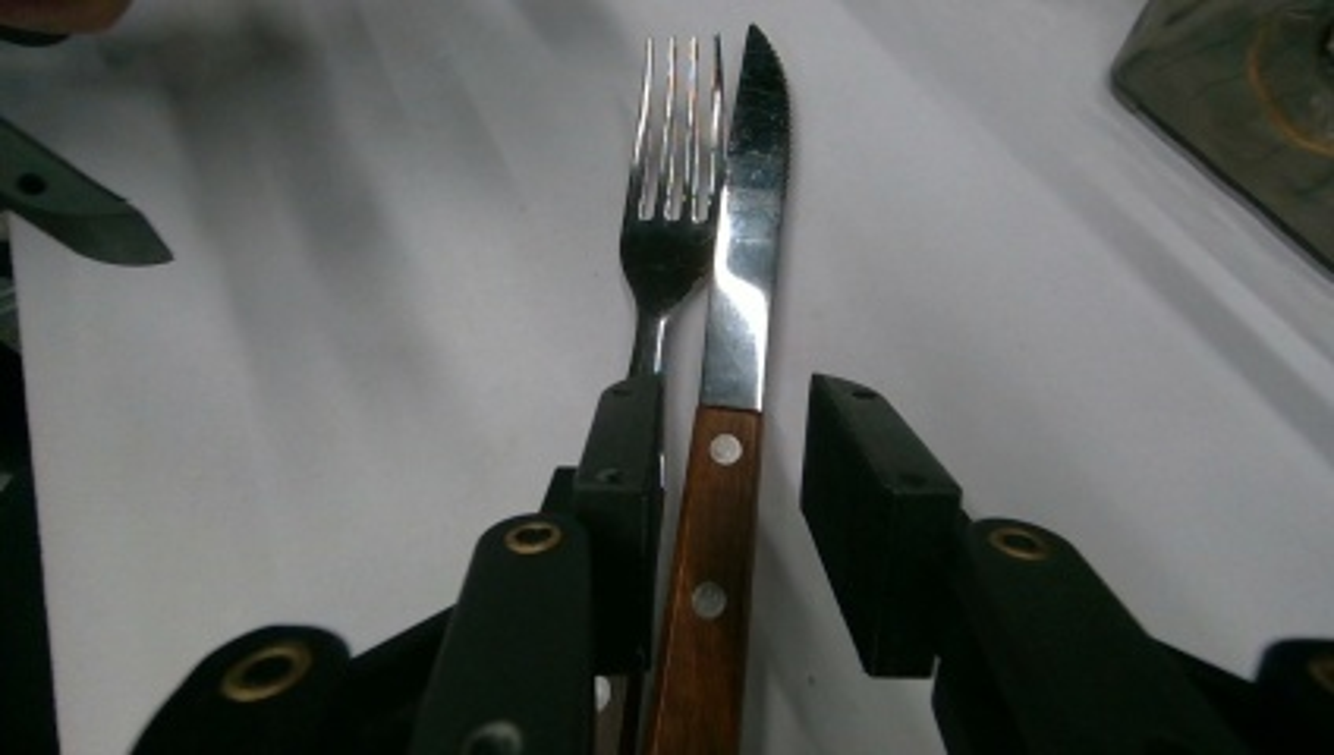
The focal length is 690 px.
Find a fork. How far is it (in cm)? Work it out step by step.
Location: (668, 221)
Edges: (628, 200), (716, 211)
Size in the image = sqrt((716 - 628)^2 + (211 - 200)^2) = 89 px
Actual size ≈ 2.2 cm
Depth = focal length * actual size / size in the image = 690 * 2.2 / 89 = 17.1 cm
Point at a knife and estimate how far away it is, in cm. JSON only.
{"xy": [51, 196], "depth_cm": 9.5}
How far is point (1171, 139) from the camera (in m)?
0.156
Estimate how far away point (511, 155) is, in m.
0.181
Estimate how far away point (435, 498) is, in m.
0.144
